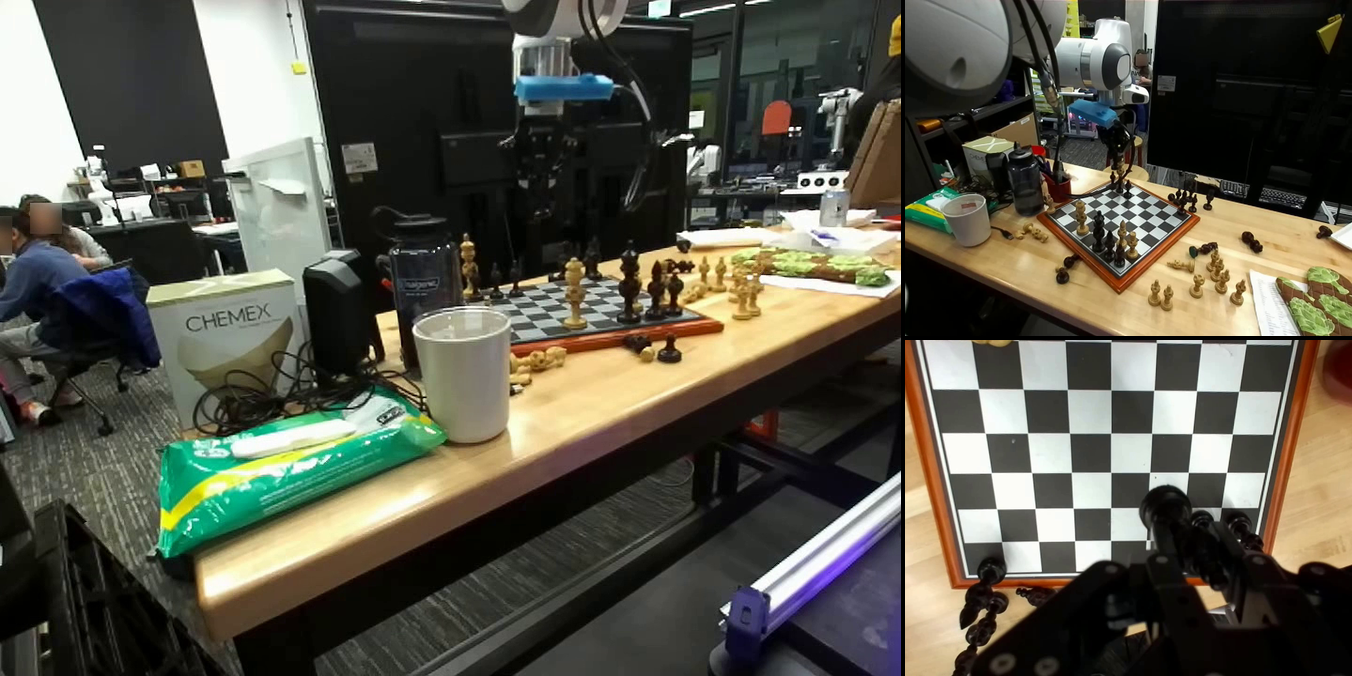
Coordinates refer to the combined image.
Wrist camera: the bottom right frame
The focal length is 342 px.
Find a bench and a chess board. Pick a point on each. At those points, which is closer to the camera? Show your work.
Bench: pixel (1334, 508), depth ≈ 39.3 cm
Chess board: pixel (1092, 453), depth ≈ 33.5 cm
Depths: 33.5 < 39.3
Closer to the camera: chess board
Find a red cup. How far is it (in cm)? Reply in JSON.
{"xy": [1350, 375], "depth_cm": 29.1}
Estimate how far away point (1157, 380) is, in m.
0.311
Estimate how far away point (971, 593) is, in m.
0.334
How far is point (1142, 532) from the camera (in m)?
0.375
